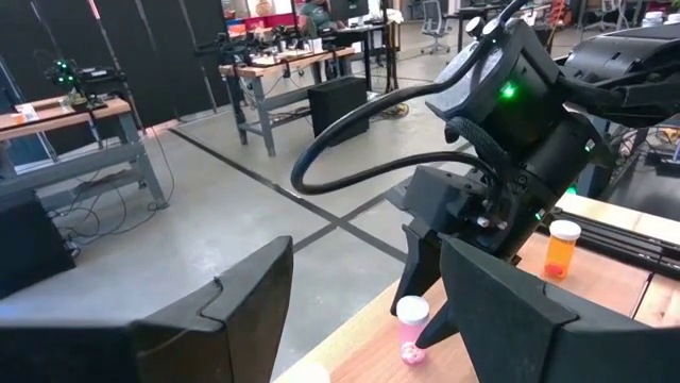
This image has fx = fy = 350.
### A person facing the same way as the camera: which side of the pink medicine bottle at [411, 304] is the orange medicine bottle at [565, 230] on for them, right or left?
right

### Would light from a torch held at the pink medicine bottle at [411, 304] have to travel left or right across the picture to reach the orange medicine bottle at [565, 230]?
right

